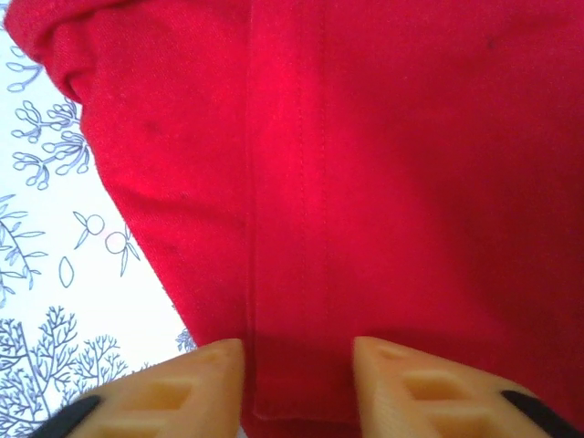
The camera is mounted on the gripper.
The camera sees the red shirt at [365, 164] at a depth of 10.6 cm.
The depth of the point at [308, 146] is 10.6 cm.
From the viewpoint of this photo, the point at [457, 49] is 11.2 cm away.
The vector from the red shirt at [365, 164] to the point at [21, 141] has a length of 11.1 cm.
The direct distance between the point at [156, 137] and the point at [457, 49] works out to 9.8 cm.
